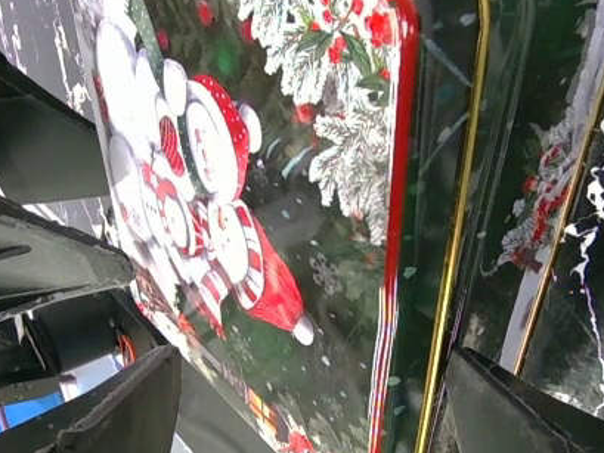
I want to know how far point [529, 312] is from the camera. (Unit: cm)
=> 15.8cm
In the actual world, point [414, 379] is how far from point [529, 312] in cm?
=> 4.4cm
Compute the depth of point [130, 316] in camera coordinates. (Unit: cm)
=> 48.9cm
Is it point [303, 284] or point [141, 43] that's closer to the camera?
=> point [303, 284]
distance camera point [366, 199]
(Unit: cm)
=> 11.6cm
